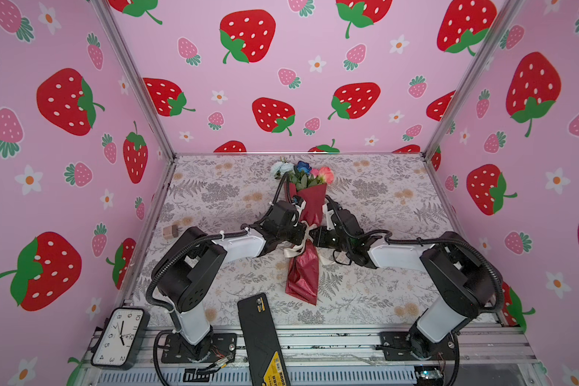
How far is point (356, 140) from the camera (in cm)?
123.6
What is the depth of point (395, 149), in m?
1.28
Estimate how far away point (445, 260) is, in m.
0.49
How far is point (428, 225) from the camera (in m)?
1.01
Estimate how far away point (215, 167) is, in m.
1.20
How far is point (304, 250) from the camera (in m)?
0.89
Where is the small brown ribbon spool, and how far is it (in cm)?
(173, 229), 98.8 cm
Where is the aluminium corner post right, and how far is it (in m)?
(430, 149), 1.242 m
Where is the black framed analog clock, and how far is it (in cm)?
(123, 328), 76.3 cm
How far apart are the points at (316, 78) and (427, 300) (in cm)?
83.3
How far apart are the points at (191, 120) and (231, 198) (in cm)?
36.9
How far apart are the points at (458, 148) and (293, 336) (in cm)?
91.8
